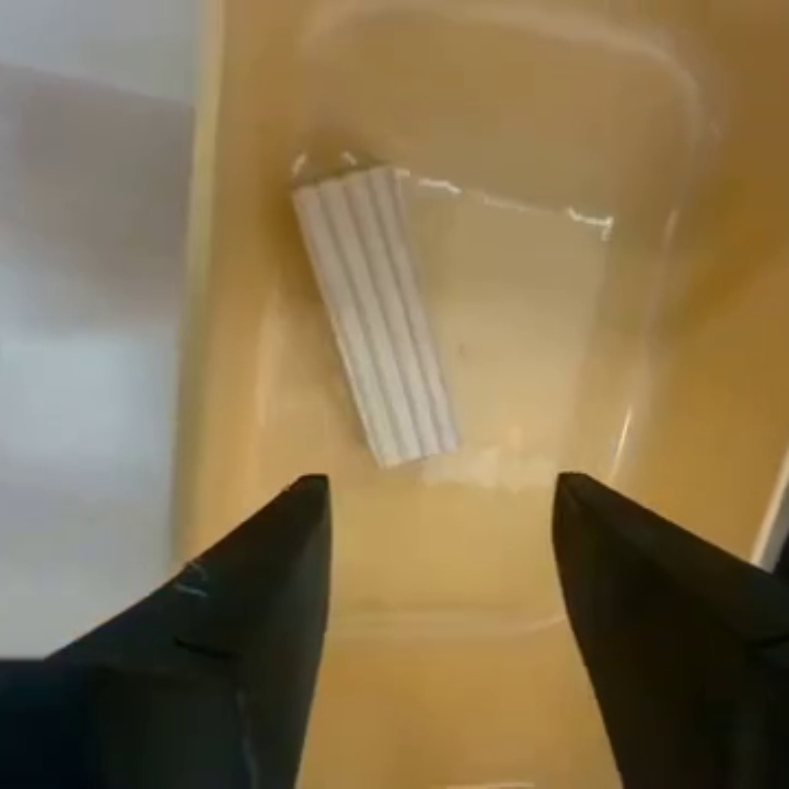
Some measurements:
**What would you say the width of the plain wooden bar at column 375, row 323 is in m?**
0.022

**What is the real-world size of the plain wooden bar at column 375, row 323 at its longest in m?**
0.073

